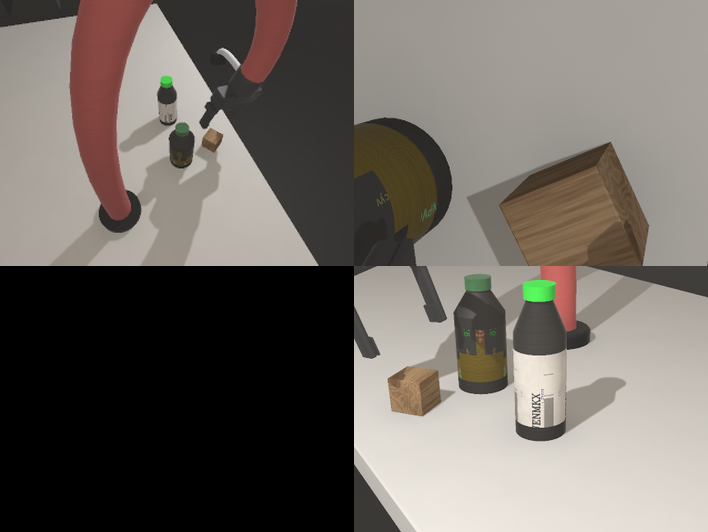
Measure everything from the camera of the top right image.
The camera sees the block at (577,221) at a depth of 17.2 centimetres.
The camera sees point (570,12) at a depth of 19.8 centimetres.
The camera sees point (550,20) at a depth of 20.1 centimetres.
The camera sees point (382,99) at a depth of 23.1 centimetres.
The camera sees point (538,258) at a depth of 18.0 centimetres.
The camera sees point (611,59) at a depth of 19.7 centimetres.
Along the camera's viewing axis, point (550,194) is 17.3 centimetres out.
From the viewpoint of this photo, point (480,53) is 21.2 centimetres away.
